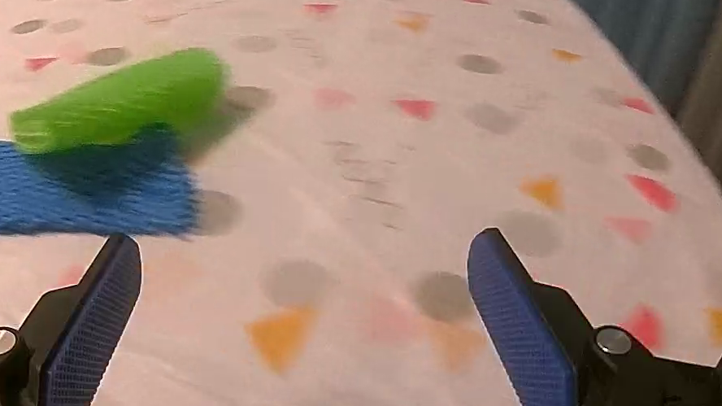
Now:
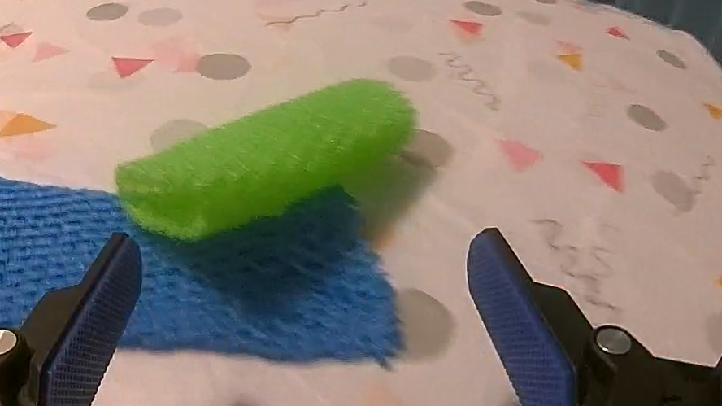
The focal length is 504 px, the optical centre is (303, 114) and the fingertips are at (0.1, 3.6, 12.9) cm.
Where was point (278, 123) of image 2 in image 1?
[114, 81]
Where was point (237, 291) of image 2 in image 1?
[82, 191]
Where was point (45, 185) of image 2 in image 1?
out of view
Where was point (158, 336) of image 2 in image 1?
[30, 221]
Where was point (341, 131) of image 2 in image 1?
[157, 82]
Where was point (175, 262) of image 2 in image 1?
[46, 177]
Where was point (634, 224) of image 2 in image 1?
[435, 145]
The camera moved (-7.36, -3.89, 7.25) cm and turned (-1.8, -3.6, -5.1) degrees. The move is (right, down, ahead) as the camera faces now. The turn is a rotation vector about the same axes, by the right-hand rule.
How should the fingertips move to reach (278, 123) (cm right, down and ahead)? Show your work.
Same point in image 1: (114, 81)
Lens distortion: too large to triangulate
Estimated depth: about 18.9 cm
Right of the camera = (x - centre x) * depth / focal length = (278 - 303) * 18.9 / 504 = -0.9 cm
Down from the camera = (y - centre y) * depth / focal length = (123 - 114) * 18.9 / 504 = 0.3 cm
Offset = (right, down, depth) - fingertips = (-0.9, 0.3, 18.9) - (0.1, 3.6, 12.9) = (-1.0, -3.3, 6.0) cm
If I closed now, would that point be between the fingertips? no
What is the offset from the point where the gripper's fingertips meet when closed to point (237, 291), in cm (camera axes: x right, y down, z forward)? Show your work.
Same point in image 1: (82, 191)
Lens distortion: large, but it has little effect on this depth
With the camera's turn undone = (82, 191) rotated by (1.8, 3.6, 5.1) degrees = (114, 155)
Disparity in y = 155 - 291 = -136 px
Pixels from centre = 155 - 114 = 41 px
Depth = (focal length * move down - pixels from centre * move ahead) / disparity = (504 * (-3.89) - 41 * 7.25) / (-136) = (-1960.56 - 297.25) / (-136) = -2257.81 / (-136) = 16.6 cm
Right of the camera: about -2.3 cm
Down from the camera: about 6.2 cm
Offset = (right, down, depth) - fingertips = (-2.3, 6.2, 16.6) - (0.1, 3.6, 12.9) = (-2.4, 2.6, 3.7) cm
If I closed now, would that point be between the fingertips? no
